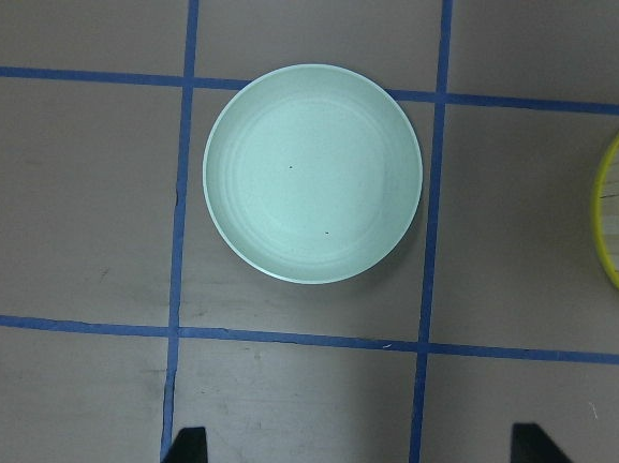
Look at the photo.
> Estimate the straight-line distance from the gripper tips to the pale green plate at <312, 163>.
34.5 centimetres
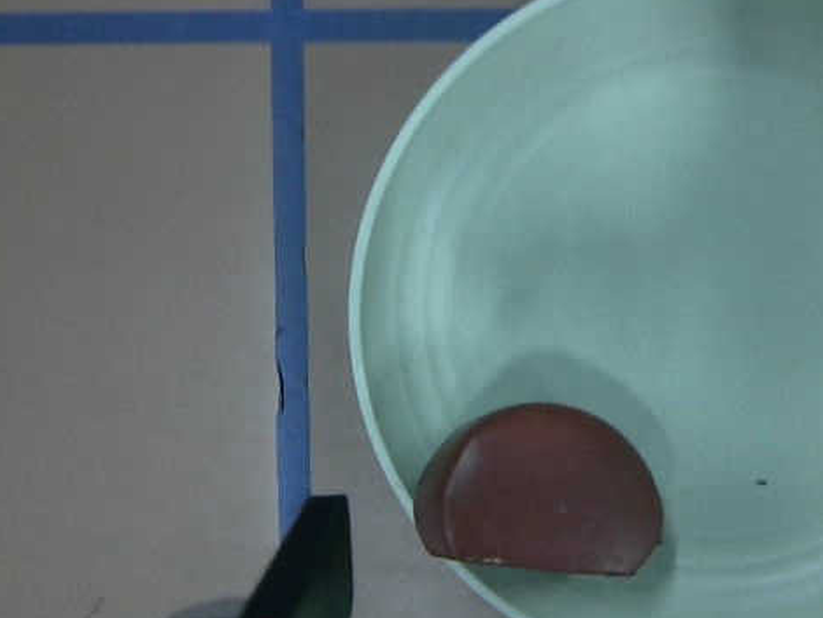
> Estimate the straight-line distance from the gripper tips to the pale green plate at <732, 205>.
10.5 centimetres
